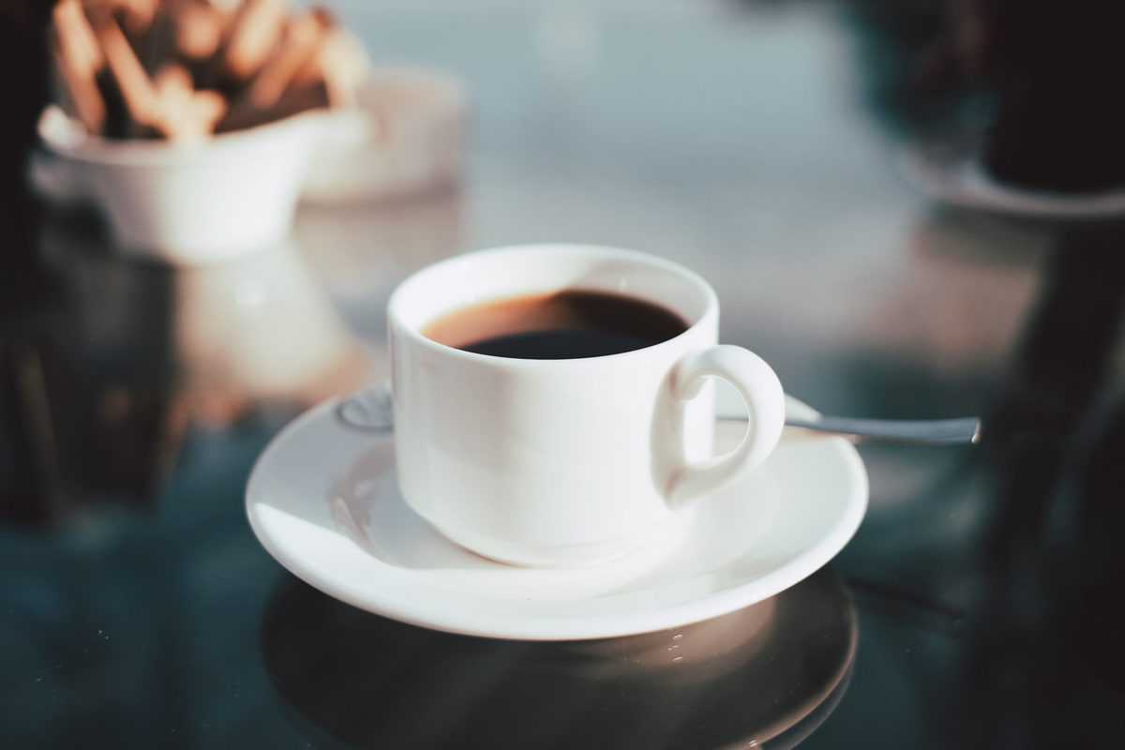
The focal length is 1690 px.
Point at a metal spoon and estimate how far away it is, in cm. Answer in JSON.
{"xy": [890, 429], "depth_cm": 39.4}
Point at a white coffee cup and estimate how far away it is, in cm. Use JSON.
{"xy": [567, 412], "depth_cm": 34.7}
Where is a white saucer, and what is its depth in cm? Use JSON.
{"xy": [485, 597], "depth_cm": 35.0}
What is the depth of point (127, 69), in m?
0.503
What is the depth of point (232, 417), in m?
0.457
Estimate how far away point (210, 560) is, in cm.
38.8
